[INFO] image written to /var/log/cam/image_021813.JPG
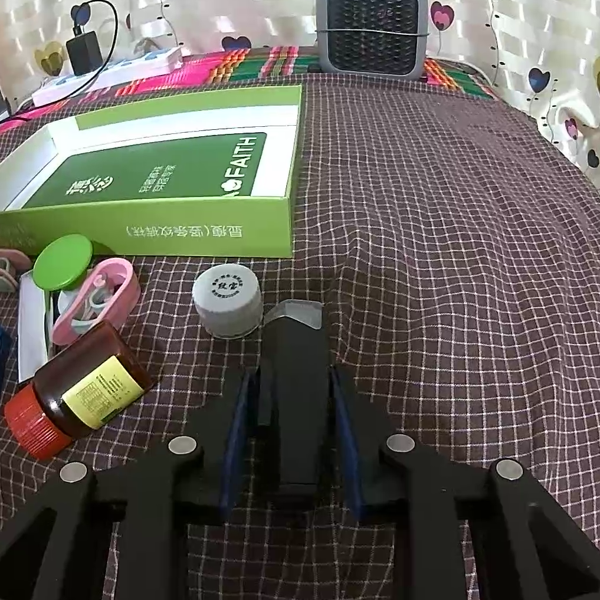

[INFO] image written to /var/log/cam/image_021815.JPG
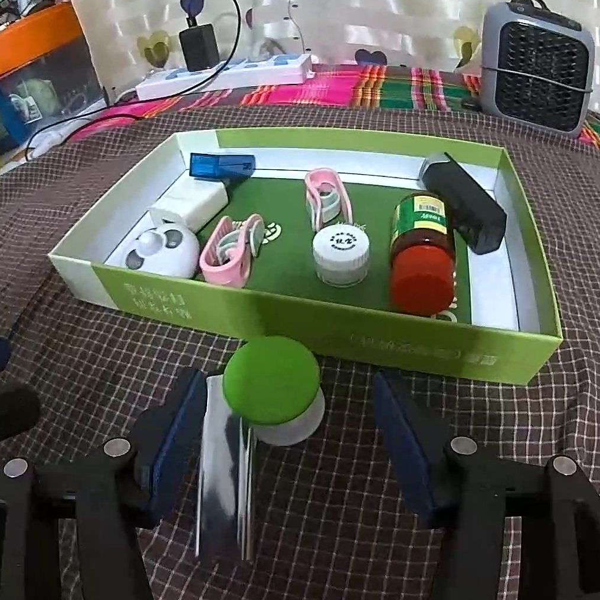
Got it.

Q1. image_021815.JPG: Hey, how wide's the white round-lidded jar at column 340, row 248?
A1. Around 2.7 centimetres

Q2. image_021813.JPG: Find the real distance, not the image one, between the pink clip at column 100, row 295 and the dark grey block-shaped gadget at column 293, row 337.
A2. Around 9.4 centimetres

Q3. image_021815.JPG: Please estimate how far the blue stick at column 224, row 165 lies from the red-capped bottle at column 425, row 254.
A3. Around 13.7 centimetres

